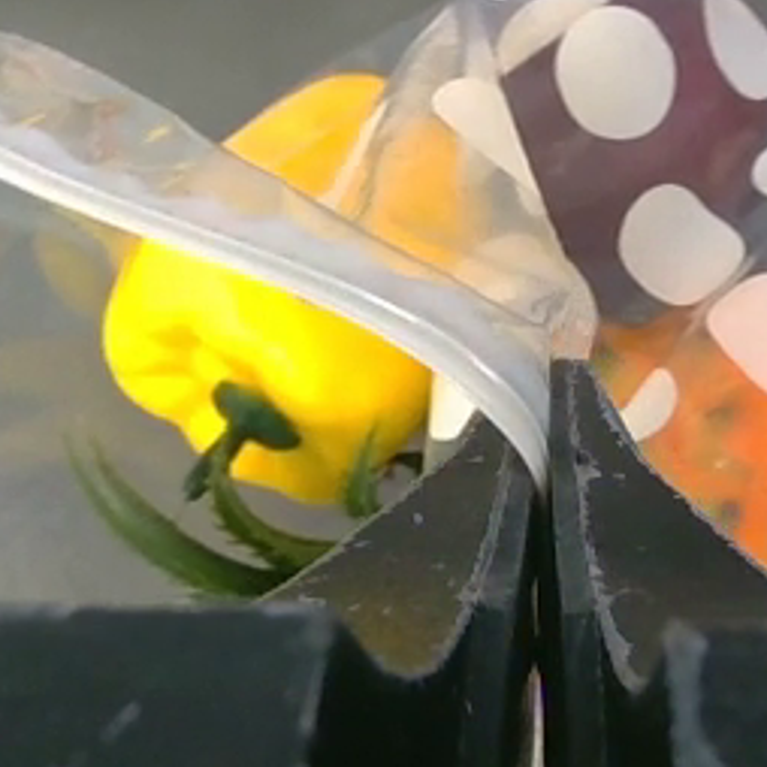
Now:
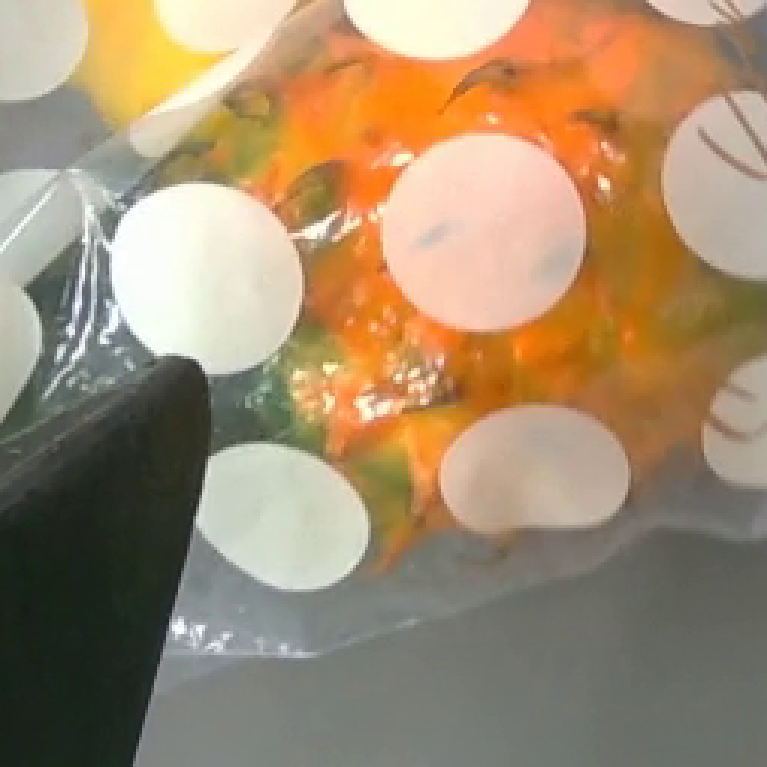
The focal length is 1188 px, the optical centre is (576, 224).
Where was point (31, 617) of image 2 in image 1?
on the gripper
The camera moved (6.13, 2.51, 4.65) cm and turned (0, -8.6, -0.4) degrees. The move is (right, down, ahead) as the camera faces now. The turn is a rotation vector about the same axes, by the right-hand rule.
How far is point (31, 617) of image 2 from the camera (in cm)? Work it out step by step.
Match in image 1: it moves with the camera, so can't triangulate
Depth by eye ≈ 9.9 cm
